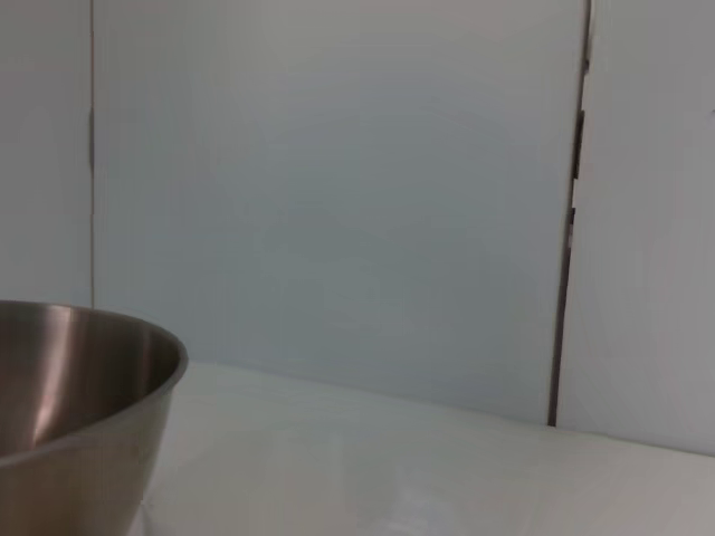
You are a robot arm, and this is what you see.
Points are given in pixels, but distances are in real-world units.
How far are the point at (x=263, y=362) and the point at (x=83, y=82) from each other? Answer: 11.1 inches
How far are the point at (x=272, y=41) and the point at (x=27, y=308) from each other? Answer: 11.3 inches
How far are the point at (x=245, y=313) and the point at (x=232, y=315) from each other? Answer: 0.5 inches
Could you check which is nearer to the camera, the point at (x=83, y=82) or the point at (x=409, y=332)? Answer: The point at (x=409, y=332)
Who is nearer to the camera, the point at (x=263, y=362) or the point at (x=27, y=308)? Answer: The point at (x=27, y=308)
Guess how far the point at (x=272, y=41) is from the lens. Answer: 19.8 inches
